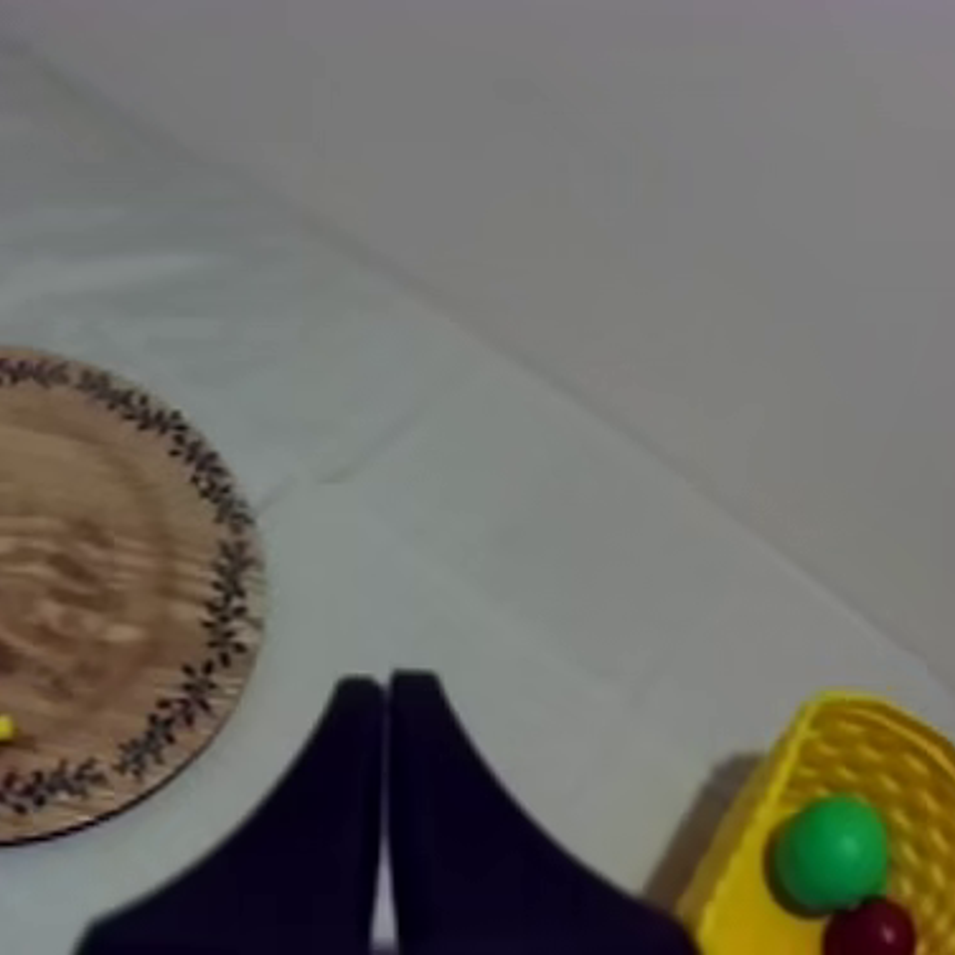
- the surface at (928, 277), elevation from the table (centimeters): 21.0
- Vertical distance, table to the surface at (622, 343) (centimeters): 5.4
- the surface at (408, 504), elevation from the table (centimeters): 0.0
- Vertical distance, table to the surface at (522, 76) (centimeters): 17.2
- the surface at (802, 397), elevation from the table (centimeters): 9.8
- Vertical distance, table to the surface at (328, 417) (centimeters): 0.0
